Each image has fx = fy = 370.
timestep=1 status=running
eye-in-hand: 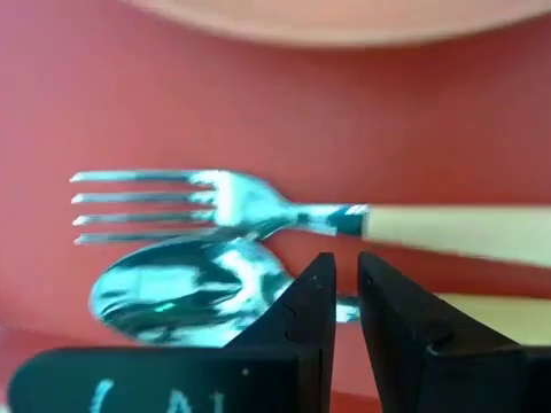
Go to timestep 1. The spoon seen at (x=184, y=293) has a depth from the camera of 0.129 m.
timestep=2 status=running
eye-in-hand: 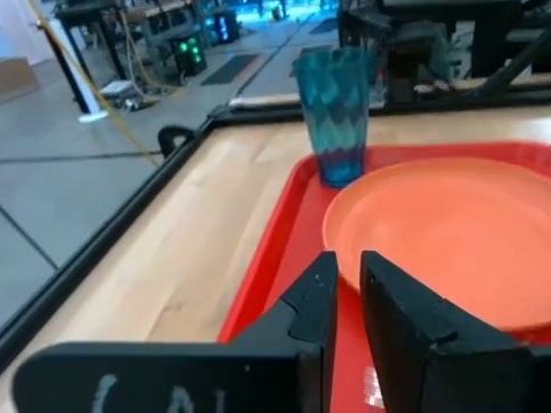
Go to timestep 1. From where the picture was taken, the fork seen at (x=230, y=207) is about 0.130 m away.
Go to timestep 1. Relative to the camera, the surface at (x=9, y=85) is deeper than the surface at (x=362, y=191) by 0.039 m.
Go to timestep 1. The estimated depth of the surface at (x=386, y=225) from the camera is 0.110 m.
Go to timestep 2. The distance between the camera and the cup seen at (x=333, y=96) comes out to 0.416 m.
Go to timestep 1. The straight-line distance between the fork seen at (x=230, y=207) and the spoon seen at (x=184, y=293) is 0.033 m.
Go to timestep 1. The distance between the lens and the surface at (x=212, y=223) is 0.134 m.
